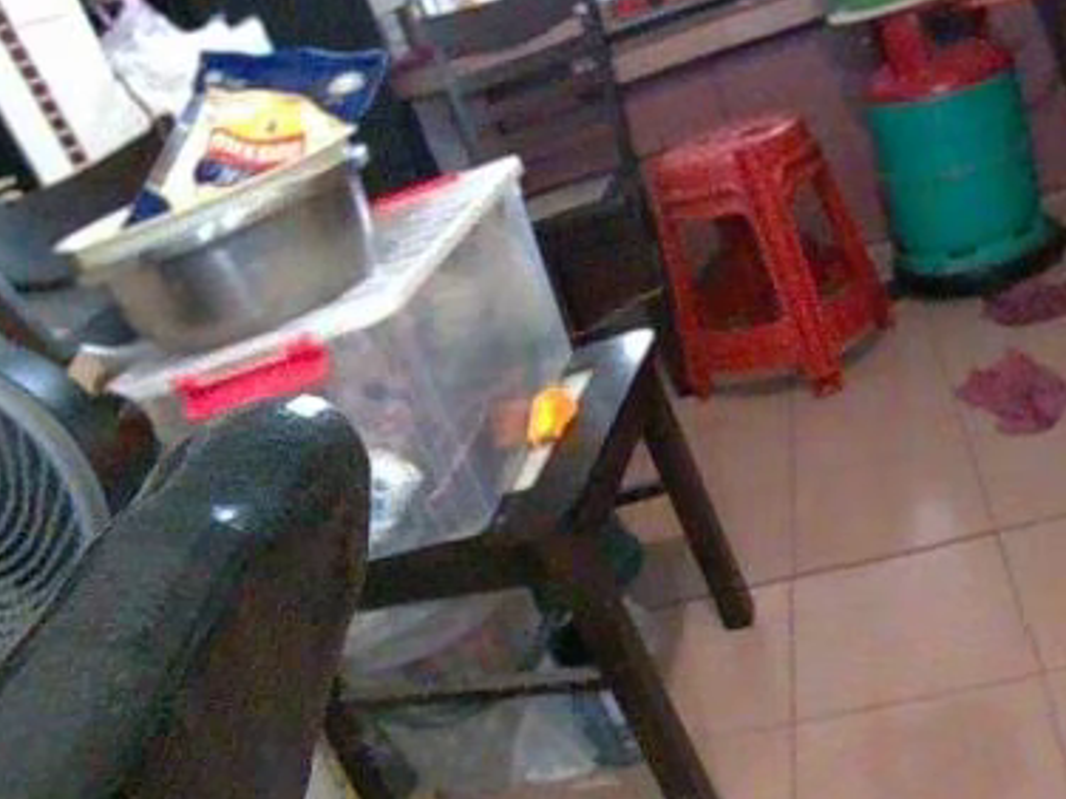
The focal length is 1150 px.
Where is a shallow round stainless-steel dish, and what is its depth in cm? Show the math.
Location: (214, 276)
Edges: (114, 298), (367, 222)
Size in pixels = sqrt((367 - 114)^2 + (298 - 222)^2) = 264 px
Actual size ≈ 21.0 cm
Distance = focal length * actual size / size in pixels = 1150 * 21.0 / 264 = 91.5 cm
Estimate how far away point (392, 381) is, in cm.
92.0
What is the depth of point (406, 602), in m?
1.030
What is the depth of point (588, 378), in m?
1.195
